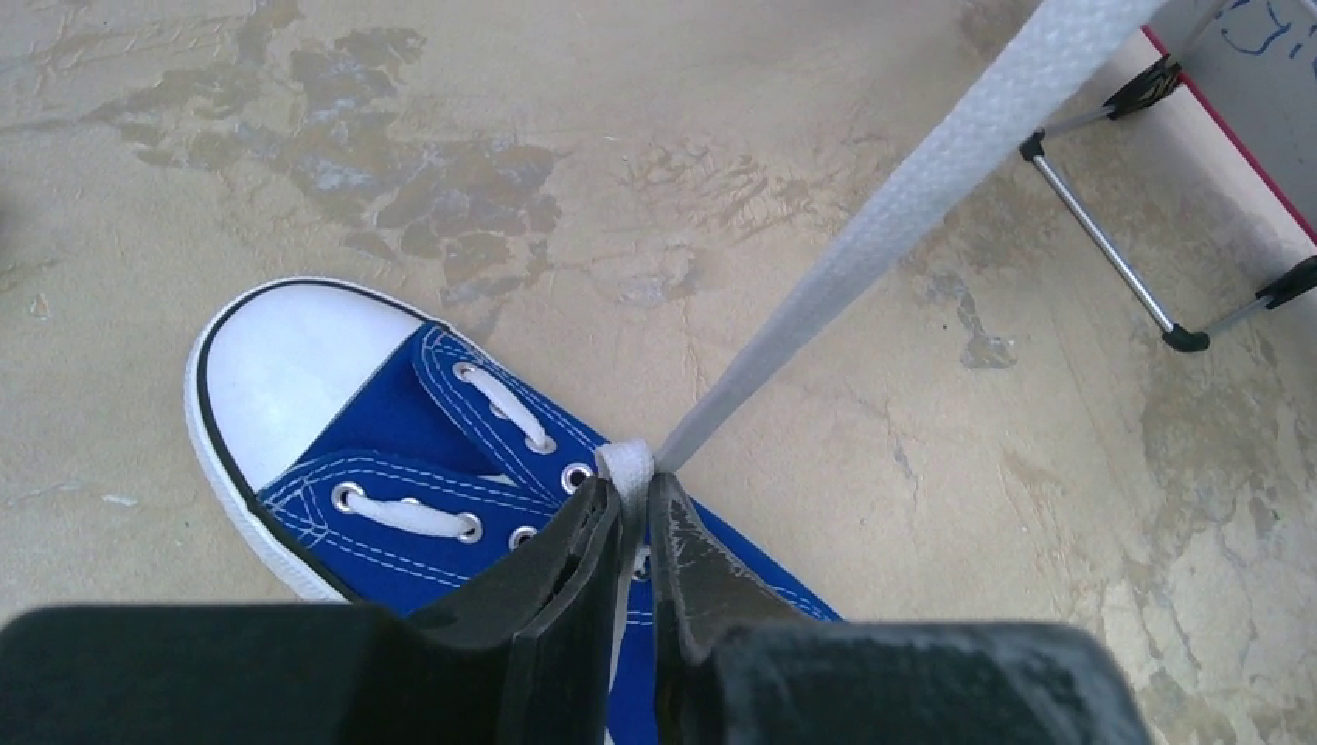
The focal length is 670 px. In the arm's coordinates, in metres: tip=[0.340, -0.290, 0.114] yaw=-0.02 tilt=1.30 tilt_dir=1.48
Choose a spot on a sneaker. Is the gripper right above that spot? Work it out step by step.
Sneaker: pixel (389, 410)
Where the gripper would land: (633, 491)
Offset right in the picture: about -0.063 m
Offset up in the picture: about 0.035 m
Picture right, in the arm's axes = (cos(yaw), sin(yaw)) = (cos(-0.02), sin(-0.02)) = (1.000, -0.020)
Picture up, in the arm's axes = (-sin(yaw), cos(yaw)) = (0.020, 1.000)
Move = offset right * picture right + offset up * picture up = -0.063 * (1.000, -0.020) + 0.035 * (0.020, 1.000) = (-0.062, 0.036) m
Target = tip + move = (0.340, -0.290) + (-0.062, 0.036) = (0.278, -0.254) m
Distance to move = sqrt((-0.062)^2 + 0.036^2) = 0.072 m
Lined up (within 0.02 m)? 0.072 >= 0.02, so no
